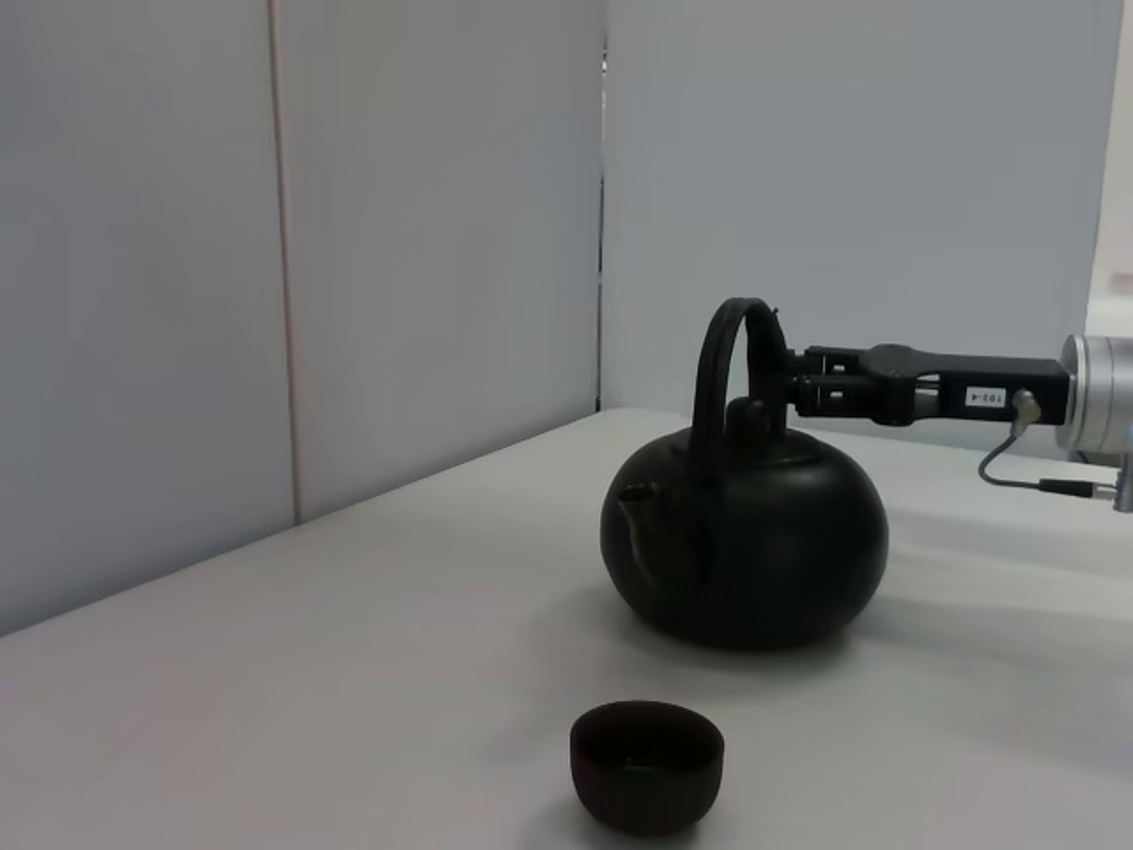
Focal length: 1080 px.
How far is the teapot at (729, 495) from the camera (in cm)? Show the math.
Physical span: about 11.5 cm
Endpoints: (607, 566), (822, 442)
Span in the image = sqrt((822 - 607)^2 + (566 - 442)^2) = 248 px
Depth = focal length * physical span / span in the image = 1080 * 11.5 / 248 = 50.1 cm
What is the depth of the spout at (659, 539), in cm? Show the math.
Physical span: about 2.2 cm
Endpoints: (634, 553), (681, 528)
Span in the image = sqrt((681 - 634)^2 + (553 - 528)^2) = 53 px
Depth = focal length * physical span / span in the image = 1080 * 2.2 / 53 = 44.8 cm
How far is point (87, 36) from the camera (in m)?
0.512
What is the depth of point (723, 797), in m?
0.379
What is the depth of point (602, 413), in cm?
99.5
